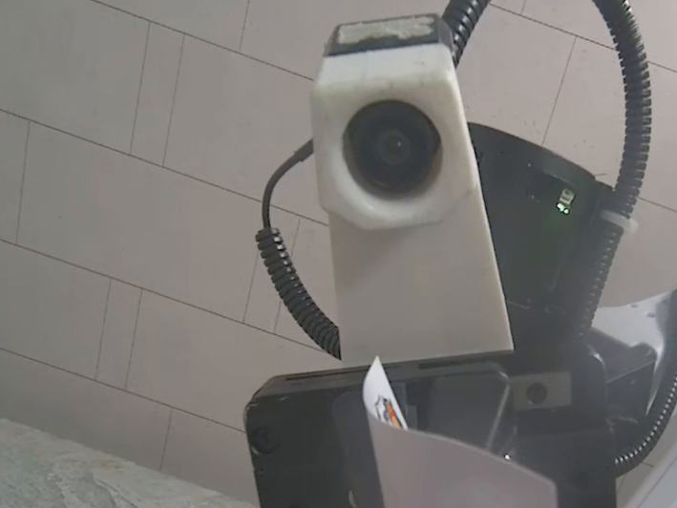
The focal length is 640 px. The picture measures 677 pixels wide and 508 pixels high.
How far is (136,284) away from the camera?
2.548 feet

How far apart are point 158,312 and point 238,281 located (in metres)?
0.10

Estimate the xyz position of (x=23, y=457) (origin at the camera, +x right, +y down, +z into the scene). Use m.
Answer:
(-0.310, 0.199, 0.701)

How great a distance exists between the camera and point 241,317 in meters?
0.75

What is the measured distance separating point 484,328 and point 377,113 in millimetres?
58

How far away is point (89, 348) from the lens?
0.80 m

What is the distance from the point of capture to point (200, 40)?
730 millimetres

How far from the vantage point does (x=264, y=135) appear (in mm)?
725

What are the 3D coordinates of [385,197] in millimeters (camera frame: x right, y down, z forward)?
(13, -12, 169)

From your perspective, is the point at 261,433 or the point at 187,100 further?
the point at 187,100

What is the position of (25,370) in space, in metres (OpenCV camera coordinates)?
(-0.352, 0.134, 0.821)

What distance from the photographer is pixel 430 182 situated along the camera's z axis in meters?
0.17

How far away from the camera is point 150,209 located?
763 mm

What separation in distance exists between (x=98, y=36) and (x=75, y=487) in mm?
424

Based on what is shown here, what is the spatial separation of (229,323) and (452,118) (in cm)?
62.1

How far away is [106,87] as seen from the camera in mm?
758

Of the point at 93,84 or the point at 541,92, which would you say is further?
the point at 93,84

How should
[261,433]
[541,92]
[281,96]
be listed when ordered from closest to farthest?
[261,433], [541,92], [281,96]

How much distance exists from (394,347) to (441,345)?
0.041 ft

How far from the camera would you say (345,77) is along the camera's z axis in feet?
0.55

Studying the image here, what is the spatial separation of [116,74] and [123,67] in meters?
0.01

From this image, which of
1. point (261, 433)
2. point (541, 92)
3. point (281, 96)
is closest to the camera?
point (261, 433)
